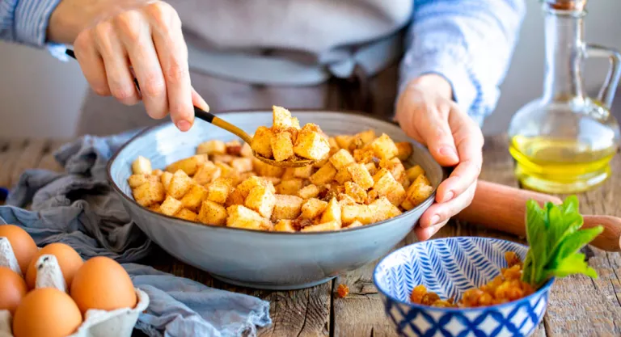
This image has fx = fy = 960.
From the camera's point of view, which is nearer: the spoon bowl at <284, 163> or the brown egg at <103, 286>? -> the brown egg
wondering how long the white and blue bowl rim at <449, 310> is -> 4.8 inches
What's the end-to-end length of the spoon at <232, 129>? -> 9.3 inches
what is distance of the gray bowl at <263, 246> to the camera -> 28.2 inches
